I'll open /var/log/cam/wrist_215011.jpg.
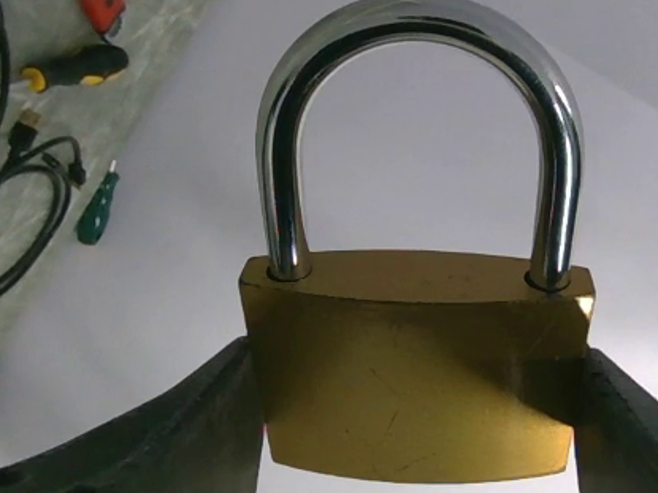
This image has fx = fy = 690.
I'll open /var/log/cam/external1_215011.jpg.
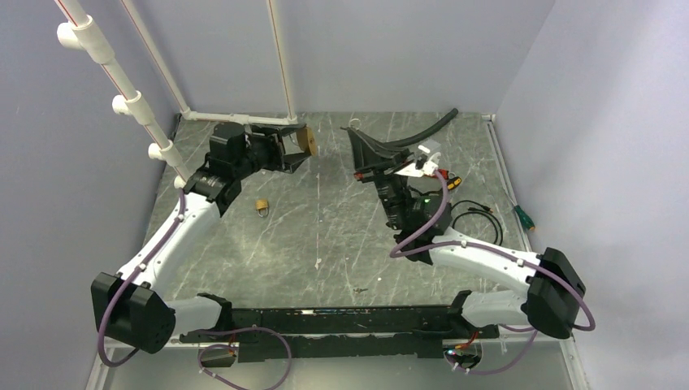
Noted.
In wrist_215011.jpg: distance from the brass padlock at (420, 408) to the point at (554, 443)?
2.8 cm
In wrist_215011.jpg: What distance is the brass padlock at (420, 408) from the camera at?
13.1 cm
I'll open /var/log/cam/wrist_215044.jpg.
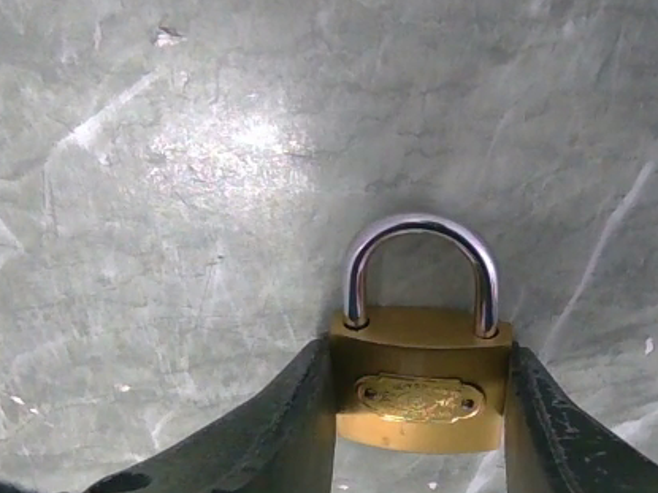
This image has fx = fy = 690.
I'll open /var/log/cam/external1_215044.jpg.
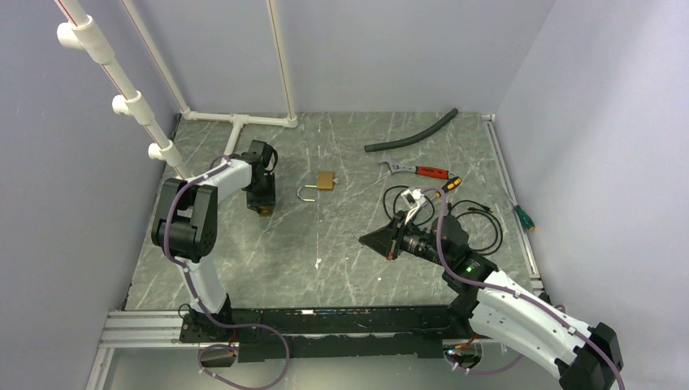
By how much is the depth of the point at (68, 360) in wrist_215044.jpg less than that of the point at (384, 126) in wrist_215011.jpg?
66.3 cm
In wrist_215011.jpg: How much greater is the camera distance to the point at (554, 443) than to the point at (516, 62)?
2.6 cm
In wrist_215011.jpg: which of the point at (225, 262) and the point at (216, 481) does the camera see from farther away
the point at (225, 262)
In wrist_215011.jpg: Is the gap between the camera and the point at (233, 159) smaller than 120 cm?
yes
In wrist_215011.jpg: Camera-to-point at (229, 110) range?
84.0 cm
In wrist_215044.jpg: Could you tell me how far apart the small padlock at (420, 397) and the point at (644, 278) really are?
5.2 cm
